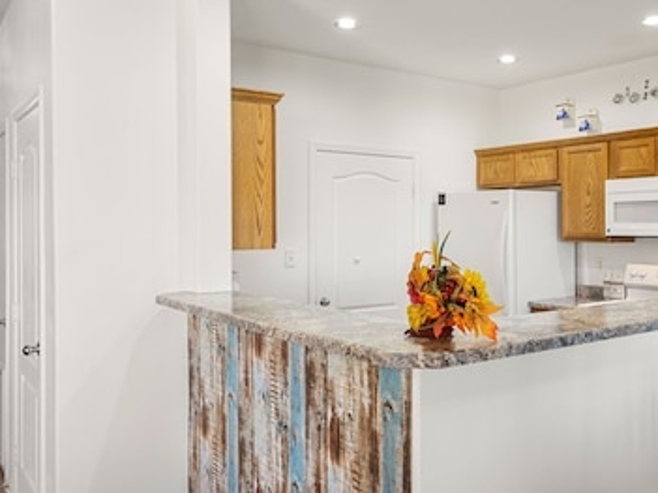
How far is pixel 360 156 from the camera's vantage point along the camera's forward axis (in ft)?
16.9

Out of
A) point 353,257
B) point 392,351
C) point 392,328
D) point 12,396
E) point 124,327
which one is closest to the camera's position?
point 392,351

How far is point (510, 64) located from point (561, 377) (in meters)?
3.45

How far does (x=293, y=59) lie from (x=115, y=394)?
8.95 feet

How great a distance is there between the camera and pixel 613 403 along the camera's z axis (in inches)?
88.3

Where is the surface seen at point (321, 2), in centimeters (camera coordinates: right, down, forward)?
(-3, -134, 367)

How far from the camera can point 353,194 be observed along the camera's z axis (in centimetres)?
510

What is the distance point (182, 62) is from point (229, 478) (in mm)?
1842

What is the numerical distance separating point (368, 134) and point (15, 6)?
2480mm

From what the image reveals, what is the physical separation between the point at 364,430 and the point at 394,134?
12.0ft

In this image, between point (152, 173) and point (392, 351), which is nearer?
point (392, 351)

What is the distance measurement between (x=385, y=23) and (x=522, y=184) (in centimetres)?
199

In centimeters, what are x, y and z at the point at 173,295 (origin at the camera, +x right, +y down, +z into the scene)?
(-68, 21, 310)

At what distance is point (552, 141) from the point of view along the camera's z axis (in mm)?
5054

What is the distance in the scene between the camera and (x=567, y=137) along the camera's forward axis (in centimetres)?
522

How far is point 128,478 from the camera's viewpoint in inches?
122

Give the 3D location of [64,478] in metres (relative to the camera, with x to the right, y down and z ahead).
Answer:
(-1.08, 0.96, 2.97)

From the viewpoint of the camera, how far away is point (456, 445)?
6.10 ft

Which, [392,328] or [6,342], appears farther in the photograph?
[6,342]

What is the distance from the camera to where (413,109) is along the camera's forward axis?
17.7 ft

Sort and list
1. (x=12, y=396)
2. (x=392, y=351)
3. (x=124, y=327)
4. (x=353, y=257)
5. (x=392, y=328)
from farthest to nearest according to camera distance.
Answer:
1. (x=353, y=257)
2. (x=12, y=396)
3. (x=124, y=327)
4. (x=392, y=328)
5. (x=392, y=351)

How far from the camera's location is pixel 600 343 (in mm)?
2196

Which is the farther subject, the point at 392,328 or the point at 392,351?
the point at 392,328
